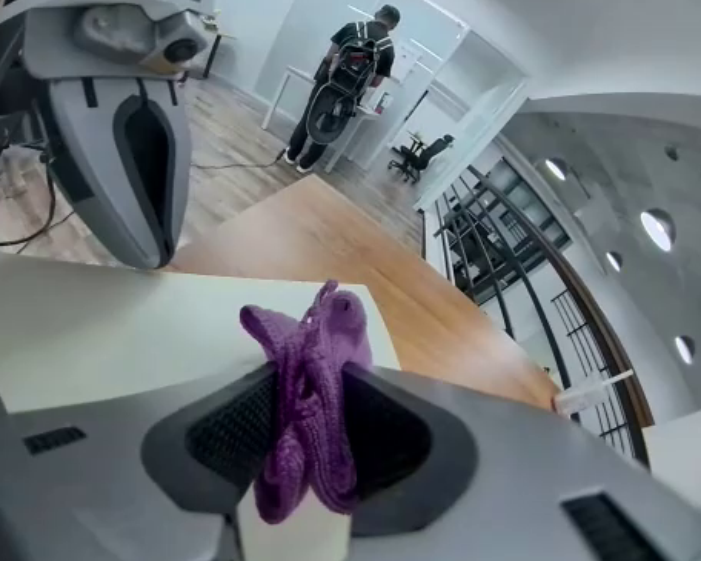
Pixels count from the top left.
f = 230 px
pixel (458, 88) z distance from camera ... 127.2 inches
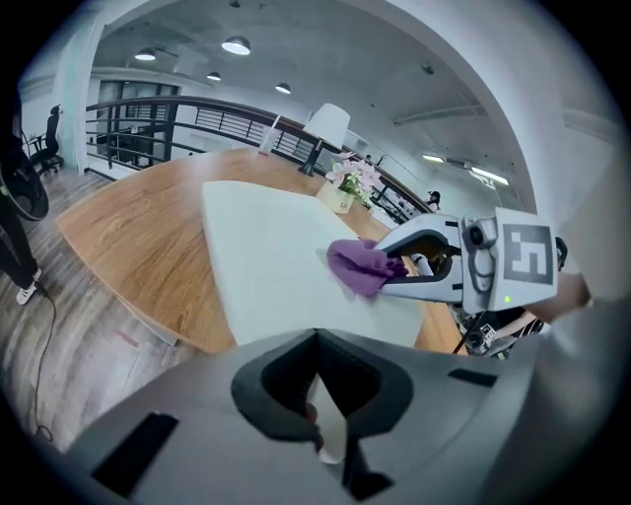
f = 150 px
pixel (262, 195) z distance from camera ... 8.5 inches
